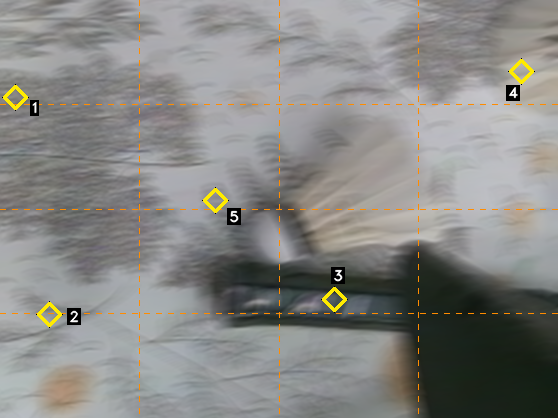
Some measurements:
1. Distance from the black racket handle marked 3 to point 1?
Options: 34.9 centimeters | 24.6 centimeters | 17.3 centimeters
17.3 centimeters
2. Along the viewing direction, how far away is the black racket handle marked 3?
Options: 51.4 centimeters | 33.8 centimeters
33.8 centimeters
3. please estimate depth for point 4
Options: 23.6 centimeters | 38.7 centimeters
38.7 centimeters
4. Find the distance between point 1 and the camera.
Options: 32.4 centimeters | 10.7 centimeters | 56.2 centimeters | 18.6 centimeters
32.4 centimeters
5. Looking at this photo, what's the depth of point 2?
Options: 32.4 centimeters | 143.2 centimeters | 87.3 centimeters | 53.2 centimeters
32.4 centimeters
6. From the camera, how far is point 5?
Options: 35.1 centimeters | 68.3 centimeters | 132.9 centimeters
35.1 centimeters
